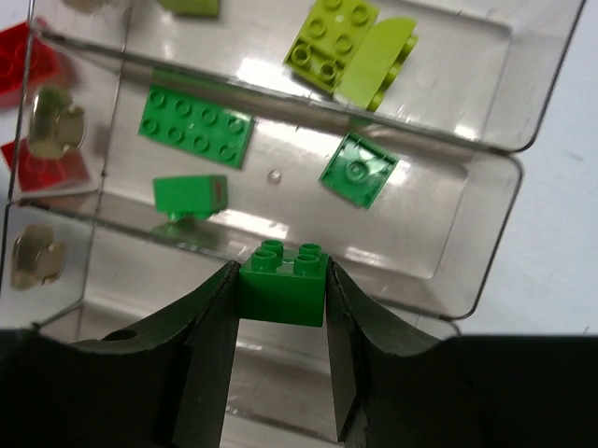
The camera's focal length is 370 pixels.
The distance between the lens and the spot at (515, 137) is 8 in.
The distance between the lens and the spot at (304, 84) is 8 in.
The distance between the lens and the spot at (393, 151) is 9 in.
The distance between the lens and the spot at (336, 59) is 8 in.
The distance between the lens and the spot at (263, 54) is 8 in.
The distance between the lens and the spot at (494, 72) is 8 in.
